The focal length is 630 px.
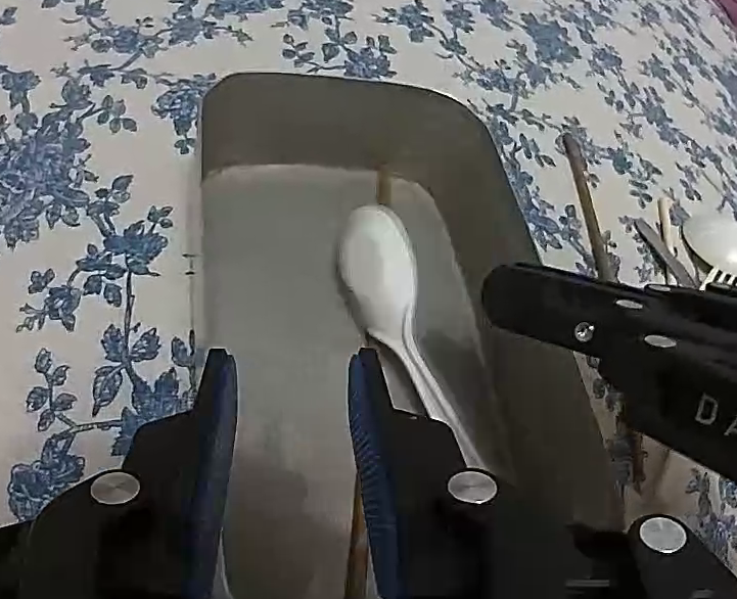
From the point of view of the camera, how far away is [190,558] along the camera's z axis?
0.074m

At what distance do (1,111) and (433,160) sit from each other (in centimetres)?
21.2

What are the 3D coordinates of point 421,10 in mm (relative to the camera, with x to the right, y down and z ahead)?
(41, -199, 405)

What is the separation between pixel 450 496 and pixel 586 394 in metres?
0.131

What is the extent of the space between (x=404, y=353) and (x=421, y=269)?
0.154 feet

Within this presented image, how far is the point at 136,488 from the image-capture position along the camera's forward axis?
82 mm

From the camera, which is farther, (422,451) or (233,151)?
(233,151)

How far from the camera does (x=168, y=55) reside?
1.011 feet

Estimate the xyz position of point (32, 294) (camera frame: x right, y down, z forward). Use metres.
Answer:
(-0.128, 0.001, 0.217)

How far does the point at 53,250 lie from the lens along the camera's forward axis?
0.229 m

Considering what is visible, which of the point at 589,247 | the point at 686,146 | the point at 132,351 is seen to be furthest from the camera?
the point at 686,146

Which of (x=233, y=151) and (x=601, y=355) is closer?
(x=601, y=355)

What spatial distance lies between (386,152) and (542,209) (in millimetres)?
95

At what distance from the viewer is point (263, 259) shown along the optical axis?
255 millimetres

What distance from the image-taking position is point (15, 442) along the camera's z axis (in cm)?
18.7

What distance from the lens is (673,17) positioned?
0.559 m

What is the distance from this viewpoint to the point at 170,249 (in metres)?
0.246

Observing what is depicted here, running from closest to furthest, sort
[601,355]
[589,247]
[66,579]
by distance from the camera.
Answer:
[66,579], [601,355], [589,247]

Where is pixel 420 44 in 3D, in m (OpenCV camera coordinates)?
(0.036, -0.162, 0.380)

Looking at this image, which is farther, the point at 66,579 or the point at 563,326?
the point at 563,326

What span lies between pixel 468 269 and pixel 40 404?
0.608 feet

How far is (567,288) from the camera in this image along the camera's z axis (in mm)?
166

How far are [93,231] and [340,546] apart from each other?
15.7 cm
